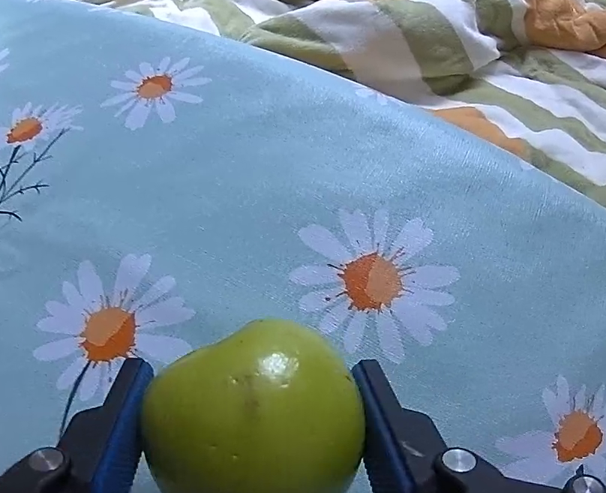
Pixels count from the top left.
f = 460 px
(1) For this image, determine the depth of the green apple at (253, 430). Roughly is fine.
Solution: around 8 centimetres
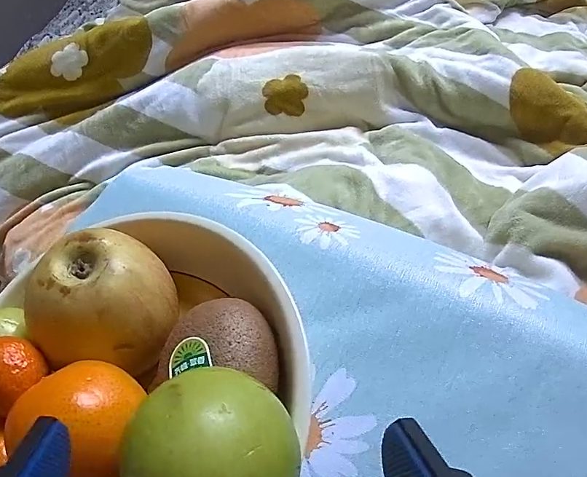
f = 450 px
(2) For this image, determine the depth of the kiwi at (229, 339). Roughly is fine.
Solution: around 16 centimetres
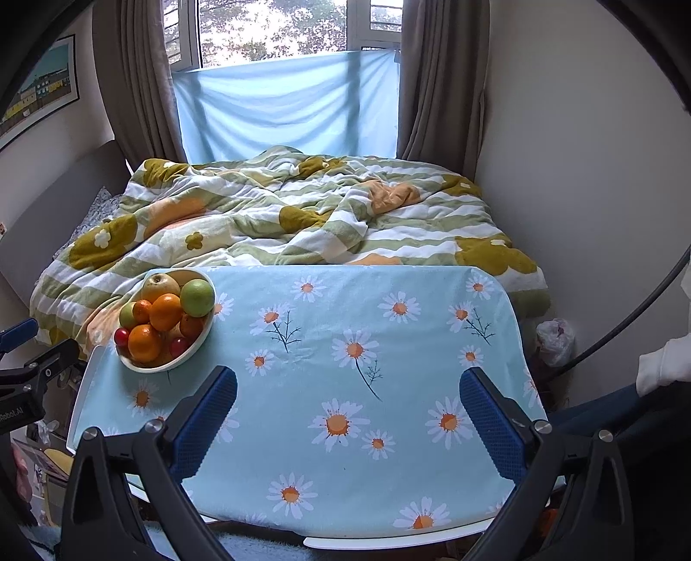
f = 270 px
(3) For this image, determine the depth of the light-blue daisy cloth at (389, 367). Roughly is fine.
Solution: around 33 centimetres
